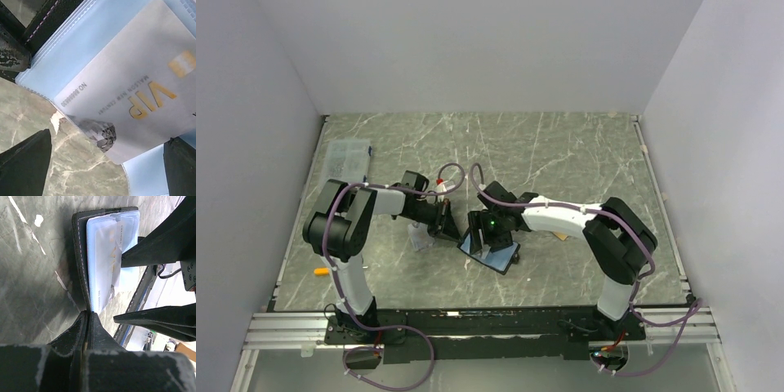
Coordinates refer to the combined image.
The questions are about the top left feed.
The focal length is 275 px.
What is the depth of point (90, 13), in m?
0.11
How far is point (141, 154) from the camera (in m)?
0.15
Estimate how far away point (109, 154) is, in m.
0.16
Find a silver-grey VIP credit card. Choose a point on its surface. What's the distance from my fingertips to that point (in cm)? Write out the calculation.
Where the fingertips would meet: pixel (105, 136), depth ~ 14.9 cm
Silver-grey VIP credit card: pixel (146, 87), depth ~ 12.7 cm
Forward = object depth - fingertip depth = 12.7 - 14.9 = -2.2 cm
Right of the fingertips ~ 2.0 cm
Down from the fingertips ~ -2.5 cm
Total distance = sqrt(forward**2 + right**2 + down**2) = sqrt((-2.2)**2 + 2.0**2 + (-2.5)**2) = 3.9 cm
